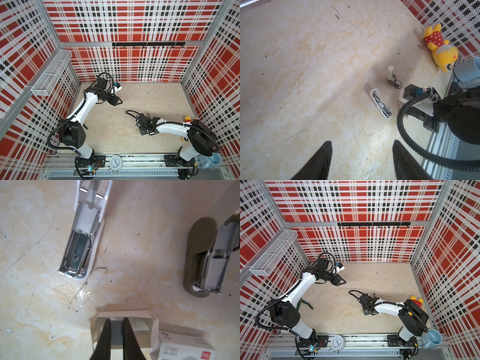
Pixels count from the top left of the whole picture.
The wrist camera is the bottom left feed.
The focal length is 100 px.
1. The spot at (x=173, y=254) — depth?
Roughly 10.1 centimeters.
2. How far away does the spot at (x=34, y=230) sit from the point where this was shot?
Somewhere near 9.2 centimeters.
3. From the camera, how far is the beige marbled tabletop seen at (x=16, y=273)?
It's roughly 9.8 centimeters from the lens.
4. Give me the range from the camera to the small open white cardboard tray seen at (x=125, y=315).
It's roughly 9.8 centimeters from the lens.
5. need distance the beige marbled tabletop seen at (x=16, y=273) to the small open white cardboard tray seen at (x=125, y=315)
Roughly 11.7 centimeters in a straight line.
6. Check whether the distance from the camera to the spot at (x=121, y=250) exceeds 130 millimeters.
No
